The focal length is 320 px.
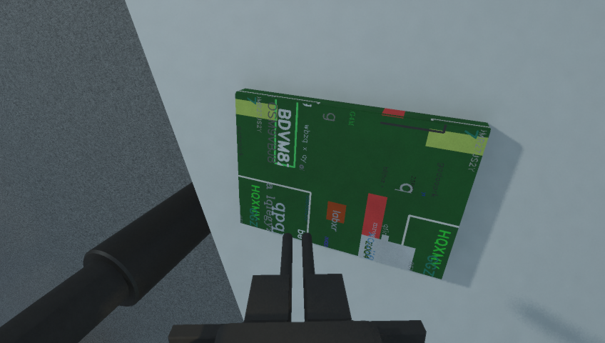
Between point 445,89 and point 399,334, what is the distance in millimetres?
155

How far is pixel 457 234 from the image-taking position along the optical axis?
23.9 cm

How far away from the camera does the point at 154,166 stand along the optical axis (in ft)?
4.618

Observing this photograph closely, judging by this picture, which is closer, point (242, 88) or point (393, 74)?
point (393, 74)

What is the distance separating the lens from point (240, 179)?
271 millimetres

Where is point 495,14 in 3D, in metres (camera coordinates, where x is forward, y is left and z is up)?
(0.179, -0.108, 0.087)

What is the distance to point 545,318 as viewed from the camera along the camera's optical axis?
0.791ft

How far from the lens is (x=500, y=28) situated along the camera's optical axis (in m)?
0.180

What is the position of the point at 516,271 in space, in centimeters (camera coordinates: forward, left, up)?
(23.4, -15.7, -7.3)

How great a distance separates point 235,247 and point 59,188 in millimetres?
1876

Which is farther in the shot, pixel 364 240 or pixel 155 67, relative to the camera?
pixel 155 67

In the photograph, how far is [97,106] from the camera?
138.1 centimetres

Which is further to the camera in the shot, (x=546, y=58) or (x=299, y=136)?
(x=299, y=136)

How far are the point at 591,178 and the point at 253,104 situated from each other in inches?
8.76

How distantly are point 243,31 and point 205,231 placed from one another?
0.363 meters

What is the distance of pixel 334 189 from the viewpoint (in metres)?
0.242

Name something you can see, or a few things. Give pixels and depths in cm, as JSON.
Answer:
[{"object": "book", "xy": [357, 176], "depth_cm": 23.1}]

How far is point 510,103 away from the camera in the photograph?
0.634 ft
